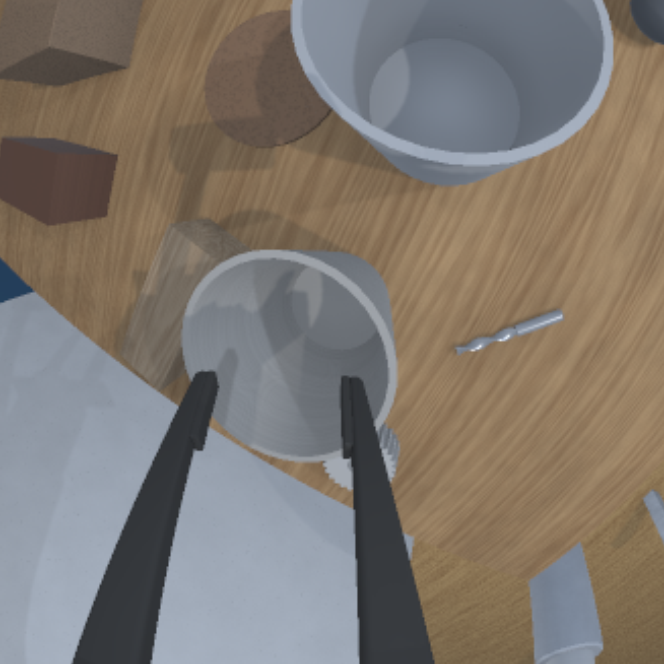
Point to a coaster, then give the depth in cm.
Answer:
(262, 86), 17.9 cm

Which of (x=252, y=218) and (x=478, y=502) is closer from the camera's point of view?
(x=252, y=218)

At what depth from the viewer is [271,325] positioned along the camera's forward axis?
0.201 metres

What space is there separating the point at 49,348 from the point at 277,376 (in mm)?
621

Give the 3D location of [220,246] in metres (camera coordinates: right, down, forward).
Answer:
(-0.062, -0.047, 0.198)

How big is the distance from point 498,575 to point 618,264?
1.610 meters

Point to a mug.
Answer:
[451, 37]

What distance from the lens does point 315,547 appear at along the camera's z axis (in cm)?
49.9

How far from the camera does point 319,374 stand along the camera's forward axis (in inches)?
7.90

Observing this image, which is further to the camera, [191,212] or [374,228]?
[191,212]

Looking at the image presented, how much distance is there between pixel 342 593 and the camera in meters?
0.442

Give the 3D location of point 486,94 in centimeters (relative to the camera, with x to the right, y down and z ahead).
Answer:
(8.1, -12.0, 15.3)

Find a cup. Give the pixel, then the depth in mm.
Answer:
[291,346], 210 mm

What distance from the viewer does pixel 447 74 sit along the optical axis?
154 mm

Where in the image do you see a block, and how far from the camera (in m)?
(171, 295), 0.198 m

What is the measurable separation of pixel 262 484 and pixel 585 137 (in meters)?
0.595

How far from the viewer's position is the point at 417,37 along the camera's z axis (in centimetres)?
14.6

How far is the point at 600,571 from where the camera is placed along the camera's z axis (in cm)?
111.8

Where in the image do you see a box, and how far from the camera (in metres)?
[76, 7], 0.128 metres

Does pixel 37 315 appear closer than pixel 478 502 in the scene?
No

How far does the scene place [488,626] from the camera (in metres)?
1.389

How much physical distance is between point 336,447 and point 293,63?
0.199 m
